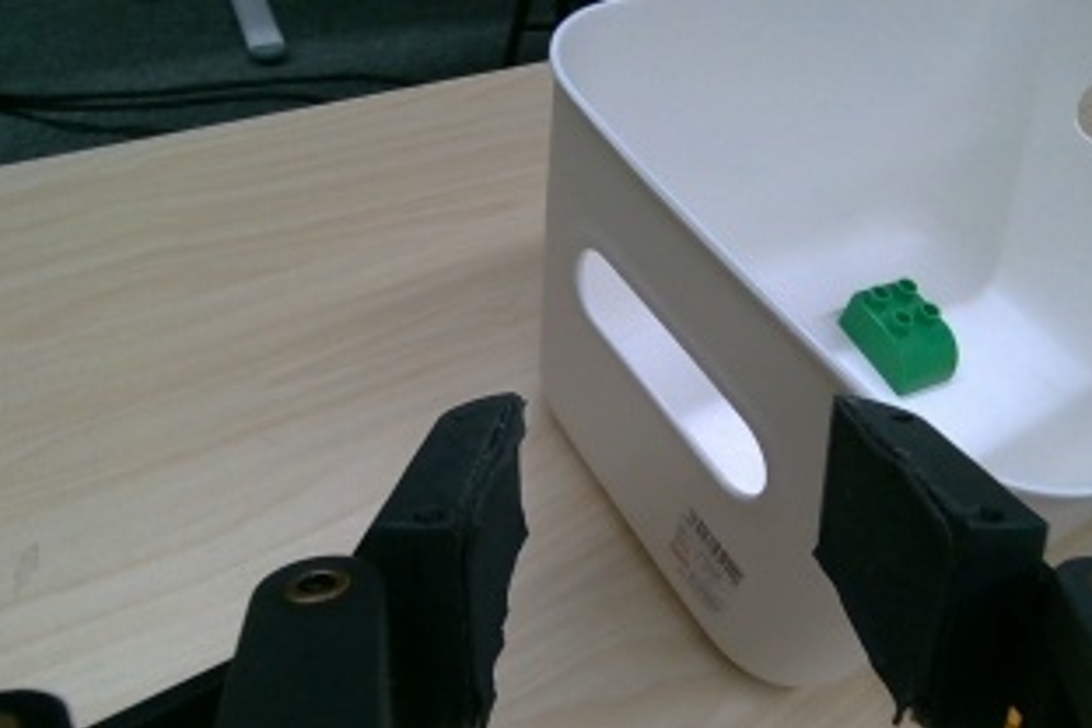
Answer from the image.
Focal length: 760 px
Would the green brick at (897, 334) go between two walls 10 millimetres apart? (Y/N)
Answer: N
Longest visible extent of the green brick at (897, 334)? Roughly is fine. Say it as you would aloud.
Answer: Fifty-five millimetres
